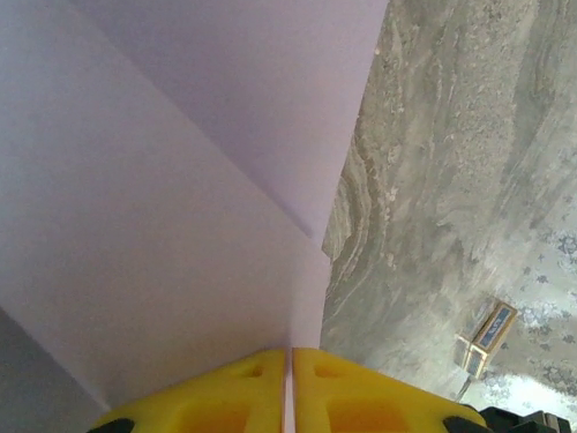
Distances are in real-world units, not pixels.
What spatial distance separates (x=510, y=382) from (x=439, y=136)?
65.3cm

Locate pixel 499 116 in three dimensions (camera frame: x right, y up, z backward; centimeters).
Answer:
(8.0, 3.8, -17.1)

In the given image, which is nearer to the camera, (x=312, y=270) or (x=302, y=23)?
(x=302, y=23)

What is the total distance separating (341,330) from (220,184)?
94 millimetres

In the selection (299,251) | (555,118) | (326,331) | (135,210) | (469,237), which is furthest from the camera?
(555,118)

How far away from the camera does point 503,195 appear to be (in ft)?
0.80

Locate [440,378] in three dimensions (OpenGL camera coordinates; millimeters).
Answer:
(135, -144, -407)

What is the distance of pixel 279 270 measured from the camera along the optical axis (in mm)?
92

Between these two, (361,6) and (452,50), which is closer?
(361,6)

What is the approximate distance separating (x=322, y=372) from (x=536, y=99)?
0.18 metres

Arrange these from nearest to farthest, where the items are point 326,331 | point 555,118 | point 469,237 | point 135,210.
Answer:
point 135,210 → point 326,331 → point 469,237 → point 555,118

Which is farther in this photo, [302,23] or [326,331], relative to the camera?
[326,331]

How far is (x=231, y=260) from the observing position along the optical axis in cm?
8.1

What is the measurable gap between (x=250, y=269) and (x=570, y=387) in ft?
2.29

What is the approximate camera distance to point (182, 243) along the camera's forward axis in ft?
0.24

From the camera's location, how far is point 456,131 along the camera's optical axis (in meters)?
0.14

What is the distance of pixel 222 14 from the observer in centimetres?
6.0

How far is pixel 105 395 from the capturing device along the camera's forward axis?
75 mm

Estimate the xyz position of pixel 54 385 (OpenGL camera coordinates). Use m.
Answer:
(-0.035, -0.025, -0.068)

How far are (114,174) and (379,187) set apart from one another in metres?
0.08

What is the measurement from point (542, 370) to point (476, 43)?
0.65m

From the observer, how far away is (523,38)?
0.15m

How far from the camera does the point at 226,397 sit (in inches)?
2.79
